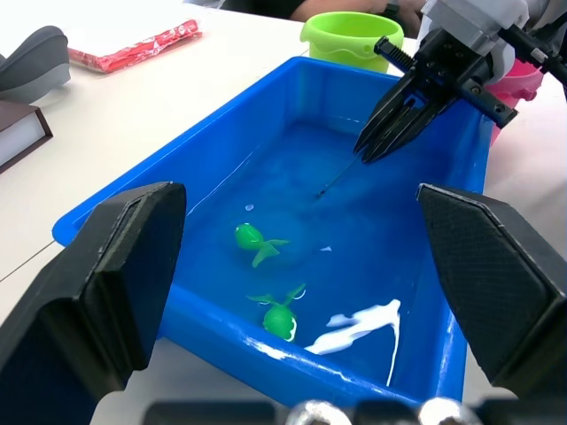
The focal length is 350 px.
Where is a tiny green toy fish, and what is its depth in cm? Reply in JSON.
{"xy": [280, 320], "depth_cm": 19.5}
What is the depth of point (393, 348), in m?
0.188
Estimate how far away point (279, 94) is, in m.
0.304
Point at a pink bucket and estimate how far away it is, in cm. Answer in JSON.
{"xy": [524, 88], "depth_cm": 21.5}
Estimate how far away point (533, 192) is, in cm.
30.0
